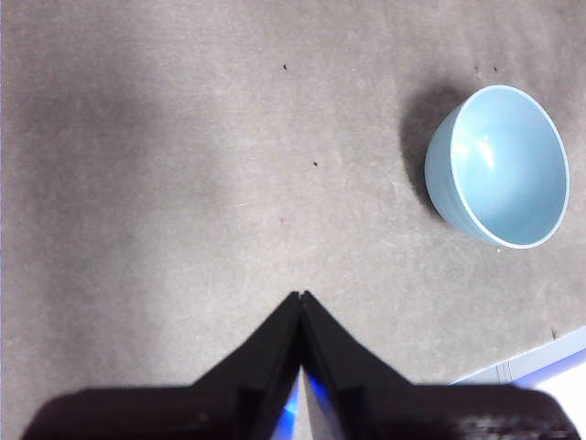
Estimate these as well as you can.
Query: Jaw opening for the bowl near x=499, y=165 in inches? Number only.
Result: 4.5
Query: The bowl near x=499, y=165 is how far from the camera in inches? Number only.
Result: 14.2
